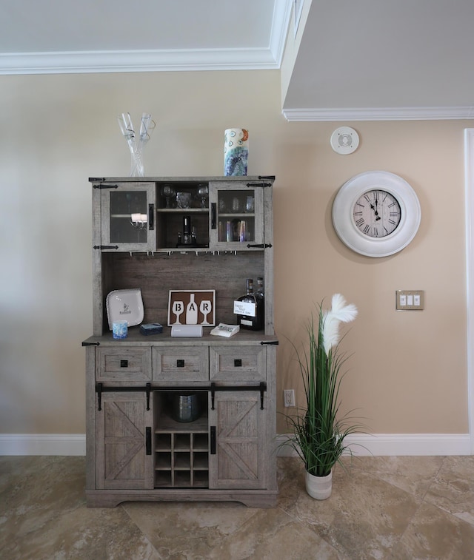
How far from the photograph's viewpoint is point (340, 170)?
2199 millimetres

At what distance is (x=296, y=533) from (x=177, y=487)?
2.20ft

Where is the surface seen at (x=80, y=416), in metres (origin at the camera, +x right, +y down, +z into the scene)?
(-1.12, 0.98, 2.26)

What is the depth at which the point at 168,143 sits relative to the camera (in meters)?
2.21

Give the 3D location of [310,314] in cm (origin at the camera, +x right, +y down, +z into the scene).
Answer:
(52, 25, 222)

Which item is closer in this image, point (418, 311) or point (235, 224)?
point (235, 224)

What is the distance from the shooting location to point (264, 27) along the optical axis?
1.96m

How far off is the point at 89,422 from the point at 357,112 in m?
2.58

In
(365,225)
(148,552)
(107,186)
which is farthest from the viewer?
(365,225)

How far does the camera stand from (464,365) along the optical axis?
87.8 inches

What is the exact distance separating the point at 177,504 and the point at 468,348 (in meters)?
2.17

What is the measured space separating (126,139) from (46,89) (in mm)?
689

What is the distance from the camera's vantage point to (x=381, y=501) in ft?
5.90

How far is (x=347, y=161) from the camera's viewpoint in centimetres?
220

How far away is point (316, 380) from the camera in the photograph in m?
1.83

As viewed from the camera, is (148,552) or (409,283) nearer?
(148,552)

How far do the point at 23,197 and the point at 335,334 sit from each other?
7.54 ft

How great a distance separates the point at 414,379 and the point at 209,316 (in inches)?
59.8

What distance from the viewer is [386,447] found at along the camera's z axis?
222 centimetres

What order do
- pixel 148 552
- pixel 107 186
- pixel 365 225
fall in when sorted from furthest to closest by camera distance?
pixel 365 225, pixel 107 186, pixel 148 552

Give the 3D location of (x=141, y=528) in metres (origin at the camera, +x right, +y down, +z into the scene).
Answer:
(-0.49, 1.29, 1.63)

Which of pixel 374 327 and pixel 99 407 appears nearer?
pixel 99 407

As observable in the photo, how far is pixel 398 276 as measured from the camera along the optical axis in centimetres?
222
